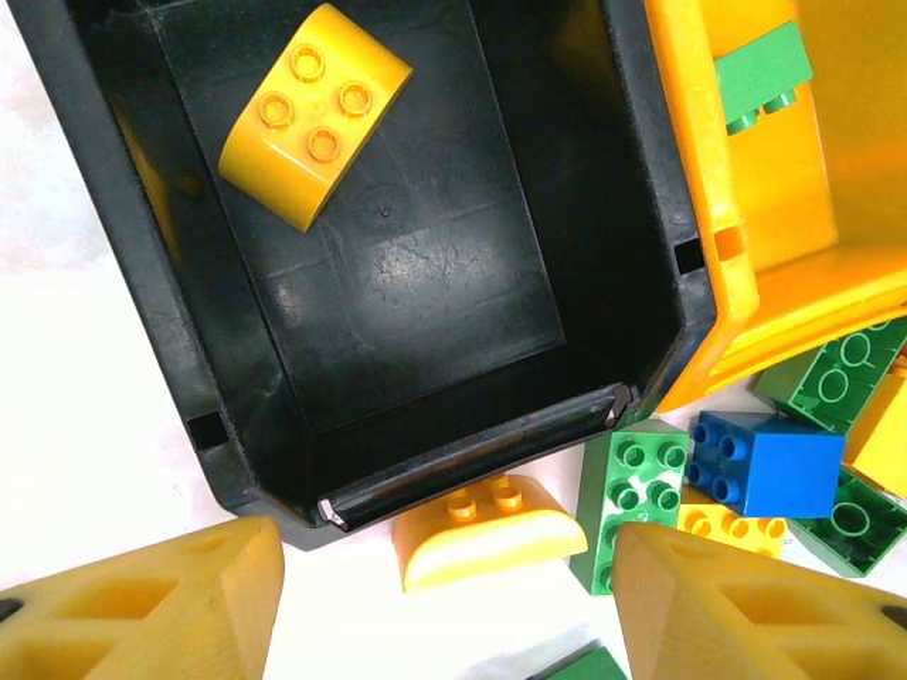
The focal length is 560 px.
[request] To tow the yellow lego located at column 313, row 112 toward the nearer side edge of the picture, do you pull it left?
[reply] yes
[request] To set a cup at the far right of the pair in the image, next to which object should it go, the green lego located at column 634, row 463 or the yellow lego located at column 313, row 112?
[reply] the green lego
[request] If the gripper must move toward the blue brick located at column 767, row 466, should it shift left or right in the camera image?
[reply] right
